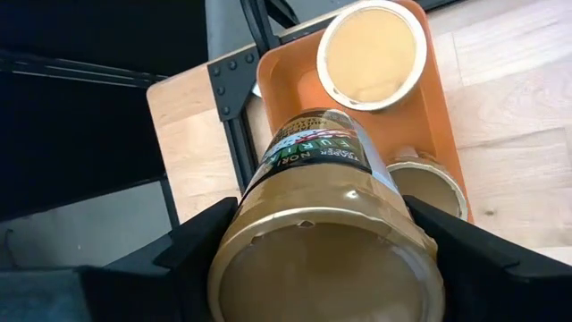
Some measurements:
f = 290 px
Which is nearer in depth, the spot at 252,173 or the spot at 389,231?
Between the spot at 252,173 and the spot at 389,231, the lens is nearest to the spot at 389,231.
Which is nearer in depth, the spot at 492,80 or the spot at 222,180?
Between the spot at 492,80 and the spot at 222,180, the lens is nearest to the spot at 492,80.
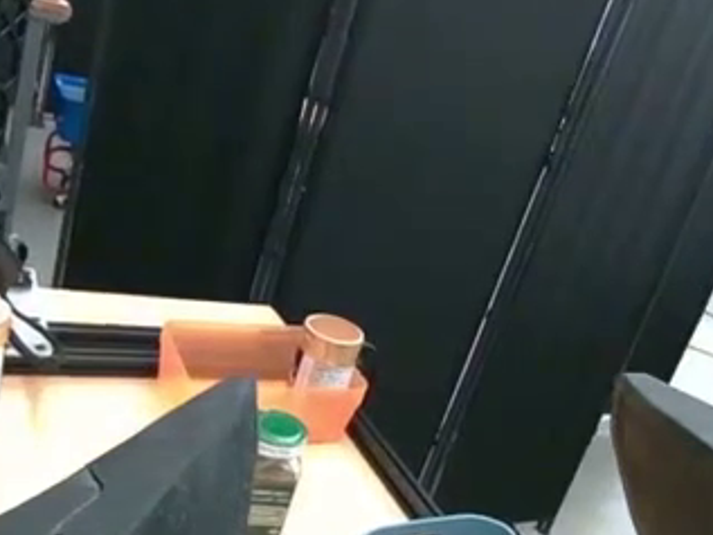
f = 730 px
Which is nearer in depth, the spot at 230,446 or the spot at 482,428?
Between the spot at 230,446 and the spot at 482,428, the lens is nearest to the spot at 230,446.
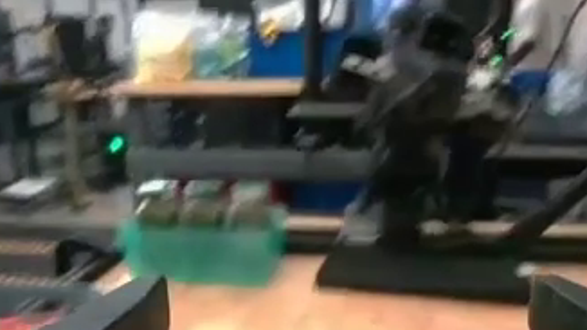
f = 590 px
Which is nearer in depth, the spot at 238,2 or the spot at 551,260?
Between the spot at 238,2 and the spot at 551,260, the lens is nearest to the spot at 551,260.
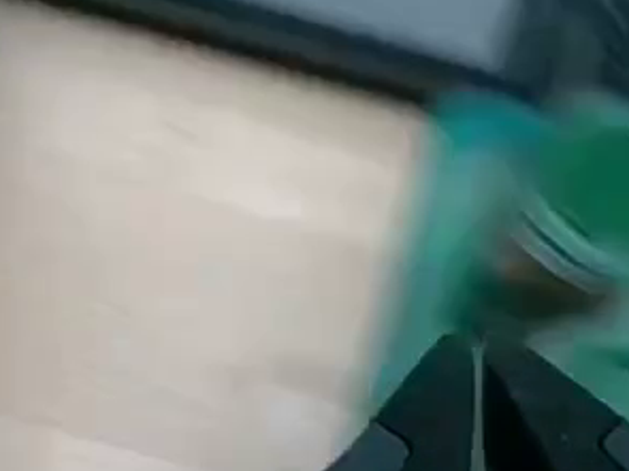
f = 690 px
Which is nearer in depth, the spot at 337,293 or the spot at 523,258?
Between the spot at 337,293 and the spot at 523,258, the lens is nearest to the spot at 523,258.
